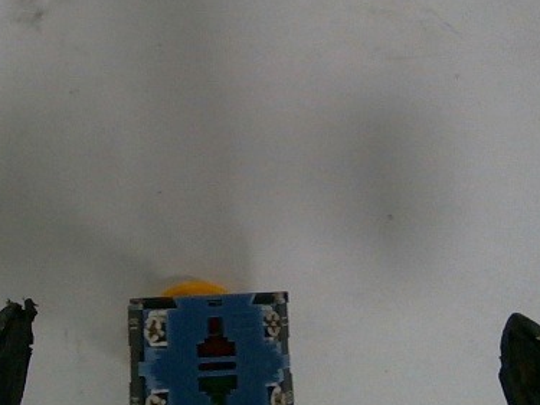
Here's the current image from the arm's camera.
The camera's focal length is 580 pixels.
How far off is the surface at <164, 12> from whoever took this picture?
around 205 mm

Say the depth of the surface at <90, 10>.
around 200 mm

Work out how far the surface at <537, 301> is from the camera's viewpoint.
around 214 mm

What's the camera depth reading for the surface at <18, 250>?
around 182 mm

